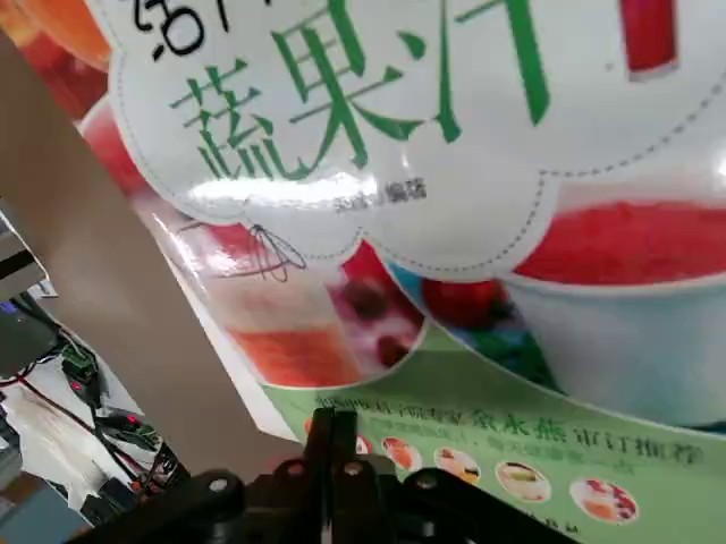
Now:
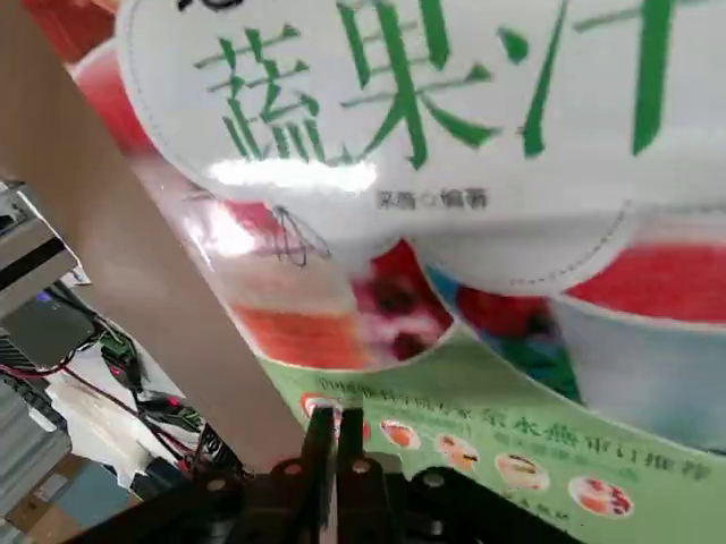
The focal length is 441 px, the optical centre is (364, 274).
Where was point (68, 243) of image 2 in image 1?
[38, 256]
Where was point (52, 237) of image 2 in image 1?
[23, 250]
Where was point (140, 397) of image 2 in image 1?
[98, 413]
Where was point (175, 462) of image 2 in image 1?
[129, 483]
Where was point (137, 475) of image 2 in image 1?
[89, 497]
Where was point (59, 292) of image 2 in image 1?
[24, 304]
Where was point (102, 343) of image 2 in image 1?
[64, 357]
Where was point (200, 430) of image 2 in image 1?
[156, 449]
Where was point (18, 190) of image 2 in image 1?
out of view
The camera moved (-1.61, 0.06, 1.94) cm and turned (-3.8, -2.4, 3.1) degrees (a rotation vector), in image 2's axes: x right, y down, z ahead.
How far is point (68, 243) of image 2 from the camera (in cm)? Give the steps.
In image 1: (38, 256)
Lens distortion: small
With the camera's turn undone = (38, 256) rotated by (3.8, 2.4, -3.1) degrees = (63, 244)
Disparity in x = 63 - 68 = -5 px, too small to triangulate
Depth ~ 30.3 cm
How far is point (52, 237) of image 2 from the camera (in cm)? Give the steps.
In image 1: (23, 250)
Lens distortion: small
With the camera's turn undone = (23, 250) rotated by (3.8, 2.4, -3.1) degrees = (49, 239)
Disparity in x = 49 - 52 = -3 px, too small to triangulate
Depth ~ 28.8 cm
